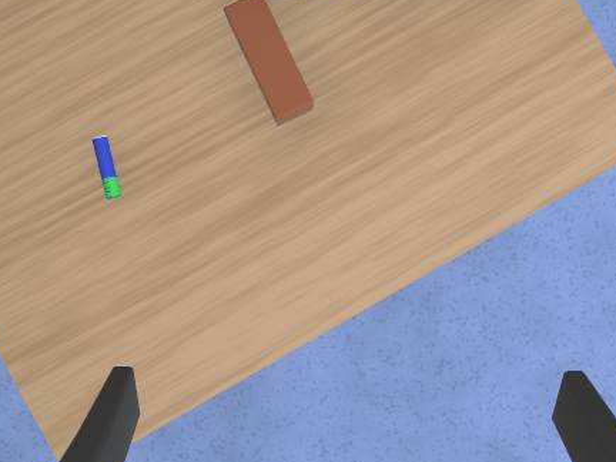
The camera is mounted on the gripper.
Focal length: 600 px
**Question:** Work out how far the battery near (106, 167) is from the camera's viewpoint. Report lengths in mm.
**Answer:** 414

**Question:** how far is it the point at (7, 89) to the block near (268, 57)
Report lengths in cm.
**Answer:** 19.2

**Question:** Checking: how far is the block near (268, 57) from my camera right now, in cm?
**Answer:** 38.8

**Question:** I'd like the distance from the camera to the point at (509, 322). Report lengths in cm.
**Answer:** 43.3

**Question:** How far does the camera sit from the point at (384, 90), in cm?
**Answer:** 42.5

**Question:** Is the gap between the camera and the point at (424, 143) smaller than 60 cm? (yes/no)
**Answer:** Yes.

